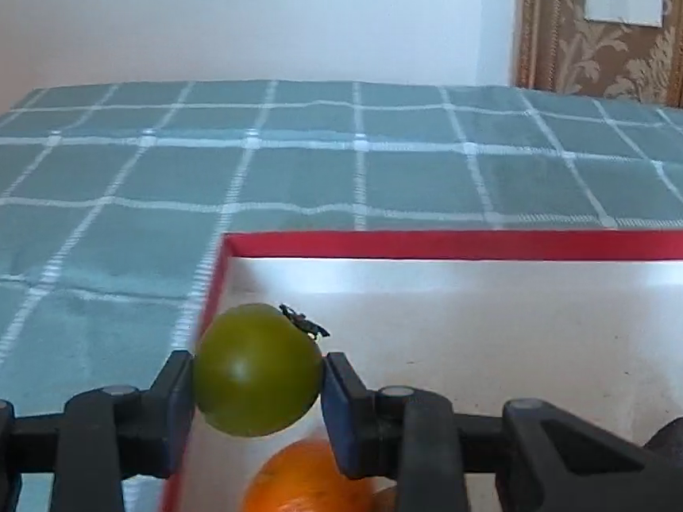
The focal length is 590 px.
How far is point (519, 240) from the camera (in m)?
0.293
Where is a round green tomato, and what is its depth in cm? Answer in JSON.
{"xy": [257, 382], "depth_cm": 13.4}
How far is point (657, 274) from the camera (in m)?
0.290
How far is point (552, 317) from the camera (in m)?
0.276
